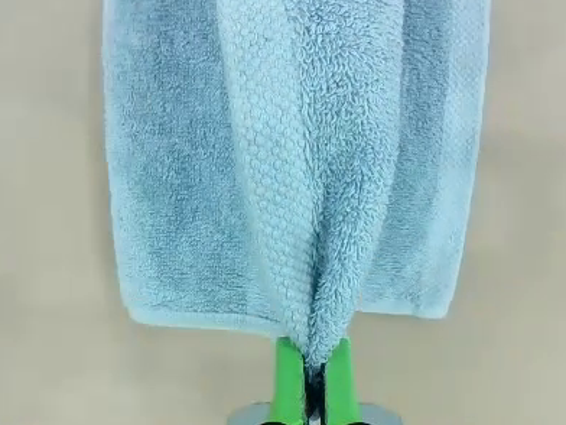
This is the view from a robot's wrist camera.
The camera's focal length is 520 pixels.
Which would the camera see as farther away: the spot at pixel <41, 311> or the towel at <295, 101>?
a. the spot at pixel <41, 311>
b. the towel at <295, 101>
a

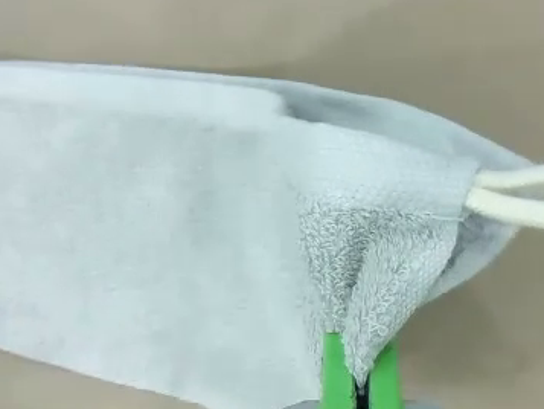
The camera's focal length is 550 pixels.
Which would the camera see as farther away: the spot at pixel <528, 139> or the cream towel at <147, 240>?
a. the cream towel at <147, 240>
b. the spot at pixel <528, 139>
a

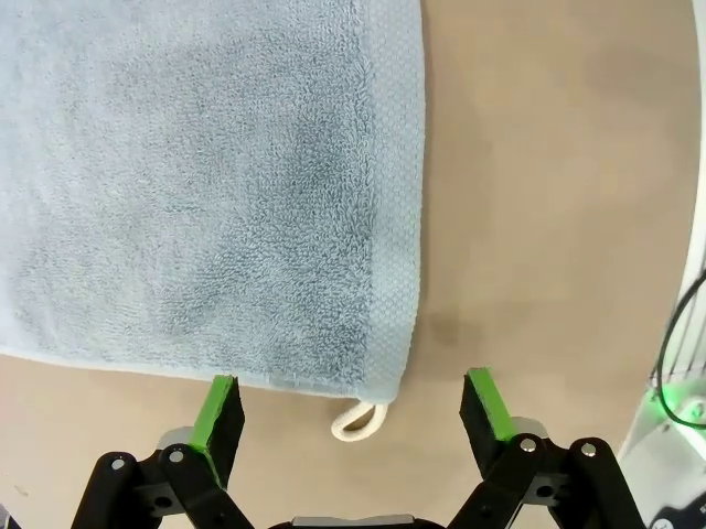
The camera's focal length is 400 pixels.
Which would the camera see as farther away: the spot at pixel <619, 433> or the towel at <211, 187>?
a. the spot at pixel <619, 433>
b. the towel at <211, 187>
a

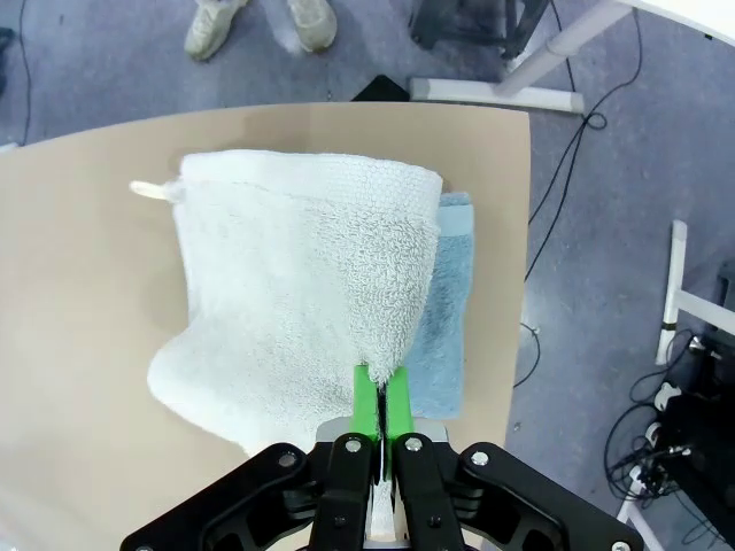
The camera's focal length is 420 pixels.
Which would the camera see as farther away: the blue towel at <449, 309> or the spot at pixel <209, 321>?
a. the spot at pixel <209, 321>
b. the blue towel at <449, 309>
b

